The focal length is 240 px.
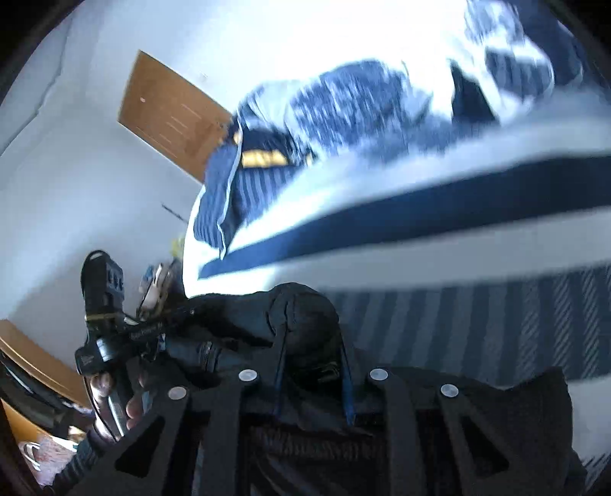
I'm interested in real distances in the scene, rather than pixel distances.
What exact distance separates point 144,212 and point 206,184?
1.559 metres

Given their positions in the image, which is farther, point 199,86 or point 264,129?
point 199,86

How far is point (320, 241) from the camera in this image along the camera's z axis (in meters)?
0.383

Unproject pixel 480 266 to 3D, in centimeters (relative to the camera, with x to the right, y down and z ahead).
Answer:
(15.9, -0.2, 17.9)

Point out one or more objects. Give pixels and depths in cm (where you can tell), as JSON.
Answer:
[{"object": "jacket", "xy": [305, 309]}, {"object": "wooden door", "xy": [172, 114], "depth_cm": 152.5}]

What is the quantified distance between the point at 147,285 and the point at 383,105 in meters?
1.870

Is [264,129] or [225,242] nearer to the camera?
[264,129]

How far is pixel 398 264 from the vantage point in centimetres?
25.2

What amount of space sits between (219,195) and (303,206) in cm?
37.7

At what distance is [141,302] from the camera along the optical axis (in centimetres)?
139.7

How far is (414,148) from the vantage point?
0.340 meters

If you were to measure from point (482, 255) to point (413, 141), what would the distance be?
0.905 ft

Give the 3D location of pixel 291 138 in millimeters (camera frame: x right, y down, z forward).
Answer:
(-57, -389, 624)

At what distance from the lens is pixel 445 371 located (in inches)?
6.15

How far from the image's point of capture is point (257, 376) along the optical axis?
7.8 centimetres

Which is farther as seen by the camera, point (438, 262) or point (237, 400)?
point (438, 262)

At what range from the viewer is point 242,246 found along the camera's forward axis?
666 millimetres

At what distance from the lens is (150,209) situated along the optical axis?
183.6cm
